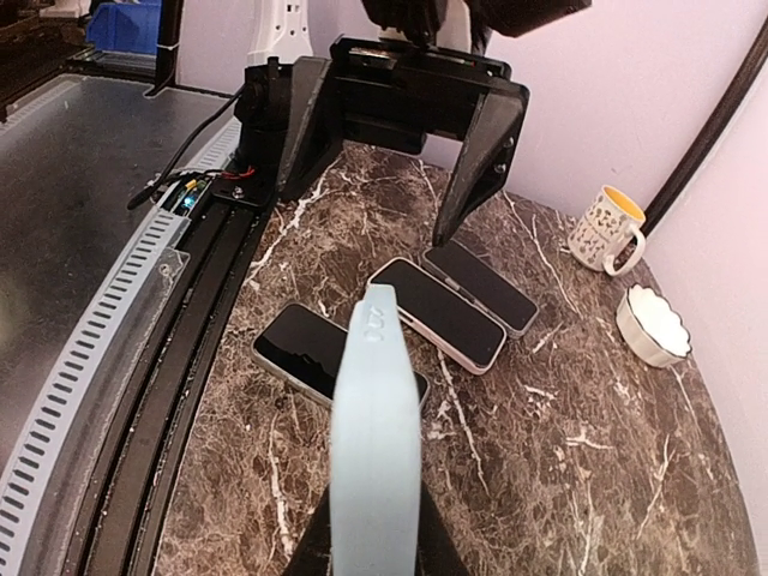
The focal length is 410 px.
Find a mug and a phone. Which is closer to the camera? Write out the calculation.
Mug: at (615, 219), depth ~ 53.9 cm
Phone: at (457, 327), depth ~ 41.0 cm
Comparison: 41.0 < 53.9
Answer: phone
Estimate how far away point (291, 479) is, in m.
0.271
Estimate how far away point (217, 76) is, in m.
0.630
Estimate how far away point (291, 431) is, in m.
0.297
